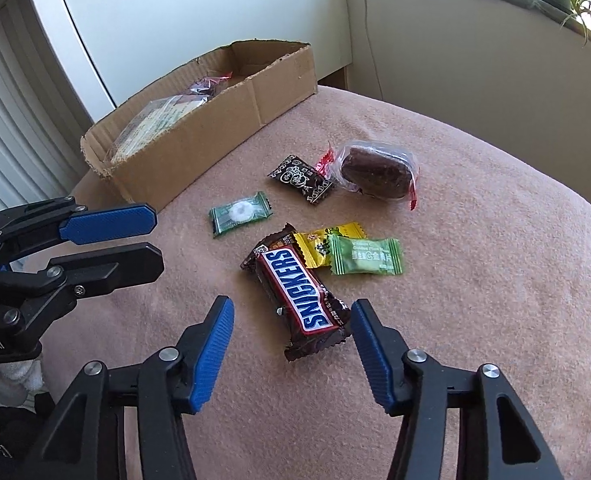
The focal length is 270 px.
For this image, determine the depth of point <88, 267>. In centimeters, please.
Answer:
8.3 cm.
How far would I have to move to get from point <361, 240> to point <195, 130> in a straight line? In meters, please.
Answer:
0.155 m.
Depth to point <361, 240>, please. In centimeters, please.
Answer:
15.5 cm.
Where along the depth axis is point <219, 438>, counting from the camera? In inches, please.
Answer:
4.2 in.
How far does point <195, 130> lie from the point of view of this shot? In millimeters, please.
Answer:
194 mm.
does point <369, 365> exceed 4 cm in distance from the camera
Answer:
Yep.
